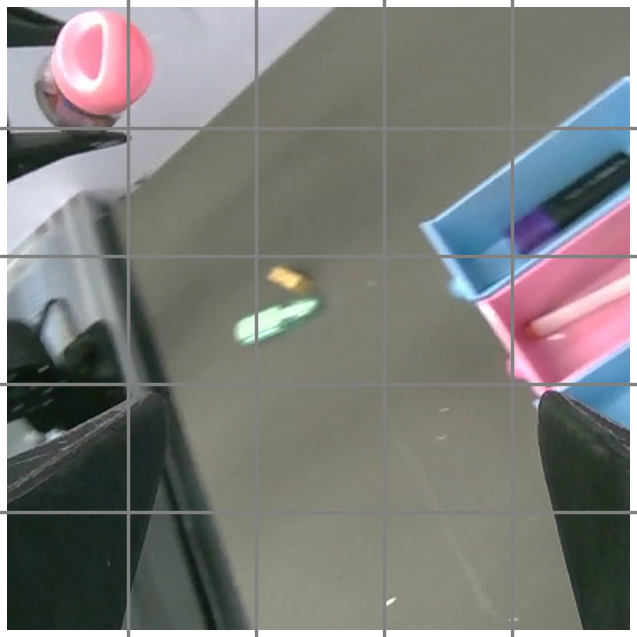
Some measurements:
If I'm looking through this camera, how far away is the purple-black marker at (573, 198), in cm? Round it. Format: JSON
{"result_cm": 45}
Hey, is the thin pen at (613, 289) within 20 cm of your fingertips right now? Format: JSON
{"result": false}
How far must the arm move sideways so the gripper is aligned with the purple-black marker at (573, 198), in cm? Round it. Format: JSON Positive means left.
{"left_cm": -16}
